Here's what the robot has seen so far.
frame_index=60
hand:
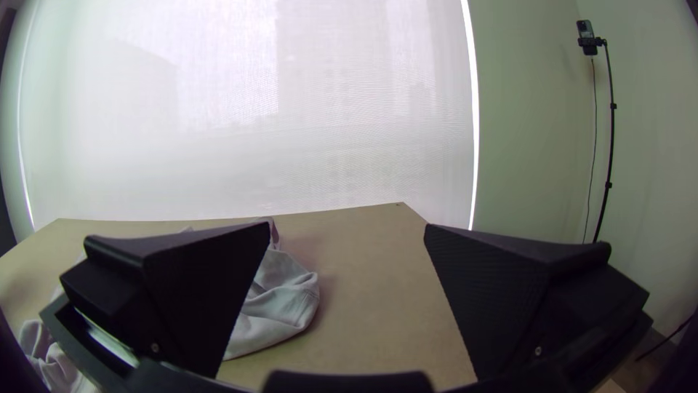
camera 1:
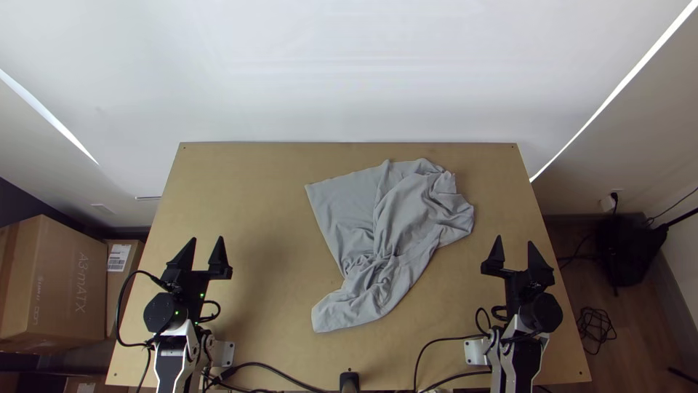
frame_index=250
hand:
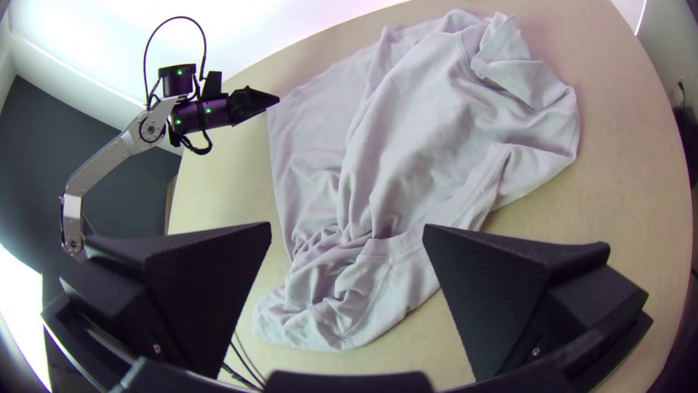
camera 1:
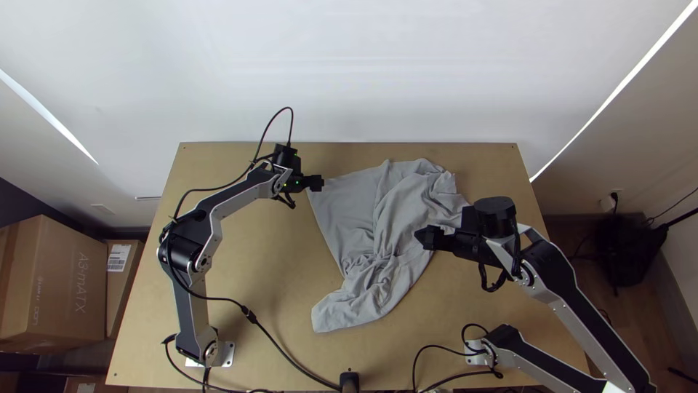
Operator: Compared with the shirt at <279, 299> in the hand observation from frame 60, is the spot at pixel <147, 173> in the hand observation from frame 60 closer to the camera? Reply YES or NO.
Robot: NO
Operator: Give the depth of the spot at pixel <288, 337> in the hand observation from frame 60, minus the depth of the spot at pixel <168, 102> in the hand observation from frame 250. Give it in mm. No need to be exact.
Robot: -120 millimetres
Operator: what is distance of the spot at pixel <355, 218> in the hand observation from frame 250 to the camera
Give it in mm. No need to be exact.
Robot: 315 millimetres
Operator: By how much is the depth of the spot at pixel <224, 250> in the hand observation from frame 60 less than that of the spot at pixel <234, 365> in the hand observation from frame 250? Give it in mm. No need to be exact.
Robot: 278 millimetres
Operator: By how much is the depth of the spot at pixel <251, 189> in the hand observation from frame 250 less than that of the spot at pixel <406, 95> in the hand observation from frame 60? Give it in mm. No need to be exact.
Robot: 147 millimetres
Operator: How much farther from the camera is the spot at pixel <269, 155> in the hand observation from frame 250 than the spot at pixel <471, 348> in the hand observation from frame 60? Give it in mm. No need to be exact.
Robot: 395 millimetres
